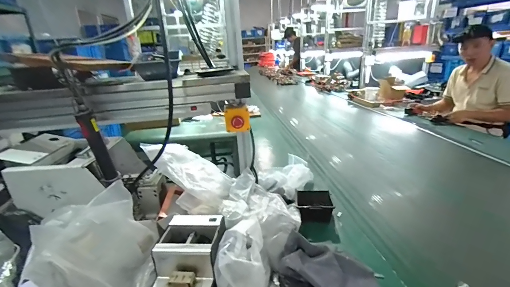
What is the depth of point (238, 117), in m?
0.751
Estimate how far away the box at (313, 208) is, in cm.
85.1
